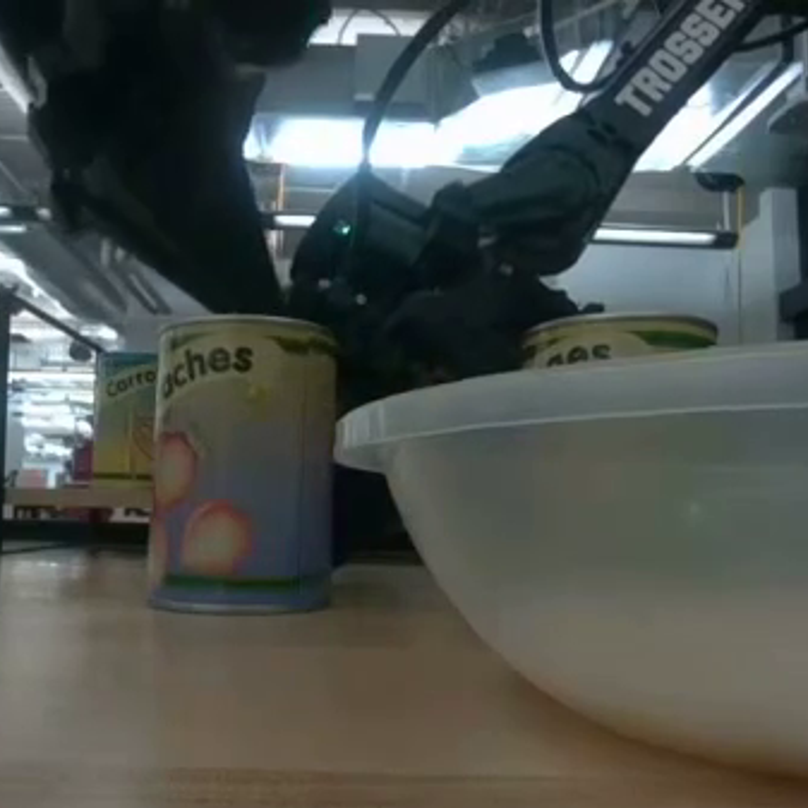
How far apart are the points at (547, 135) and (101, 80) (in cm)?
27.6
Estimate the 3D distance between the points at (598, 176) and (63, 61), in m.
0.284
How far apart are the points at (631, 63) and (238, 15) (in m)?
0.242
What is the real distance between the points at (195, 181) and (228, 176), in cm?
1.1
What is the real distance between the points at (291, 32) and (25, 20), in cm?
9.6
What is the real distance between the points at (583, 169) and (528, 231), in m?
0.041
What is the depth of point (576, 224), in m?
0.396
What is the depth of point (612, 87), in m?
0.413
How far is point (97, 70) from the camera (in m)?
0.184
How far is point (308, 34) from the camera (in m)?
0.291
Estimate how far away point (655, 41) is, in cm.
41.2
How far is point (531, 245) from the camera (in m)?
0.405
